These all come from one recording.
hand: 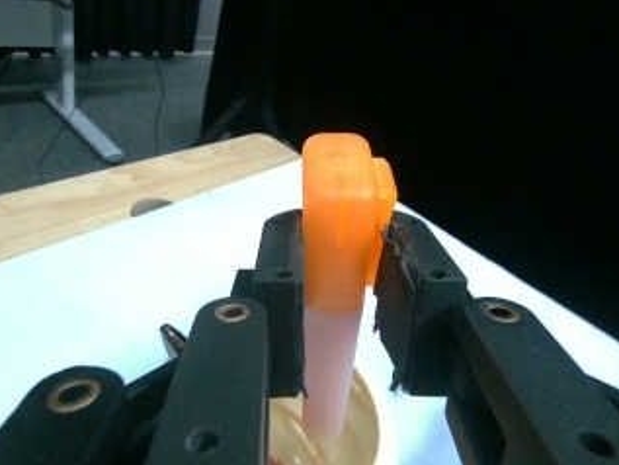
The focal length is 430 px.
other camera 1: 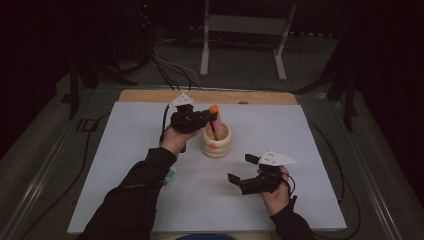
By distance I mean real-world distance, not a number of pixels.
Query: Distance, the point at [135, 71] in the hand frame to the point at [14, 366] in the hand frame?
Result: 85.2 inches.
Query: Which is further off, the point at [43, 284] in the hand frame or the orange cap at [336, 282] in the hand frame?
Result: The point at [43, 284] in the hand frame.
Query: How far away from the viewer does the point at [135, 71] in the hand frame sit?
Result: 82.1 inches.
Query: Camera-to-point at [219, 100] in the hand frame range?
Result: 55.7 inches.
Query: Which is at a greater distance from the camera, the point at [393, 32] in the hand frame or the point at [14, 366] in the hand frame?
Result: The point at [393, 32] in the hand frame.
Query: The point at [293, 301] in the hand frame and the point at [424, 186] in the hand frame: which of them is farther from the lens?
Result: The point at [424, 186] in the hand frame.
